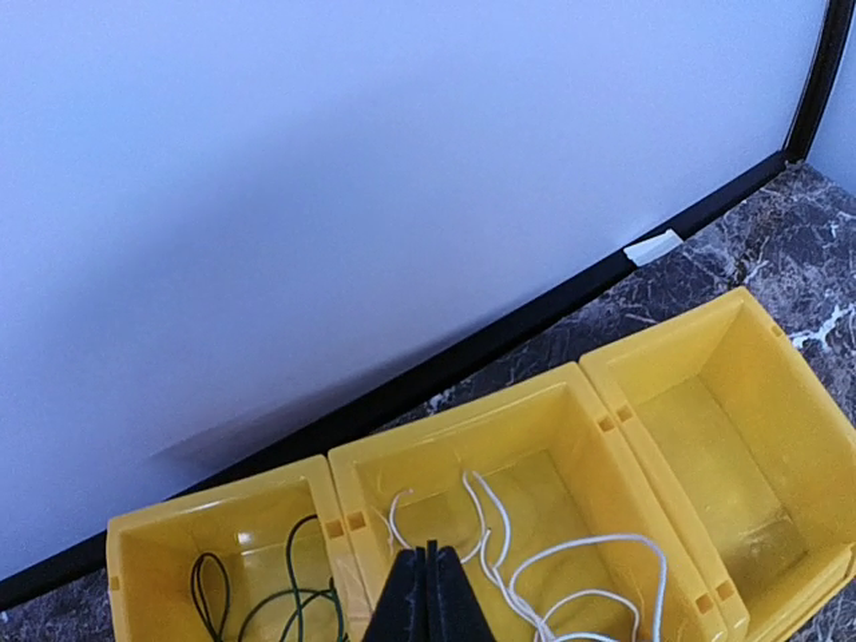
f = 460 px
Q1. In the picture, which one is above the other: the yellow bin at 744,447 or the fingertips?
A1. In the picture, the yellow bin at 744,447 is above the fingertips.

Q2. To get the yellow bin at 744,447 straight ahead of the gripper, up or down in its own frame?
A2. The gripper should go down.

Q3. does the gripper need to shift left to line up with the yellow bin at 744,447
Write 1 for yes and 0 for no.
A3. 0

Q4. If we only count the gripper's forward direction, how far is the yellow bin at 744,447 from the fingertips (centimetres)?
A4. 11.8 cm from the fingertips.

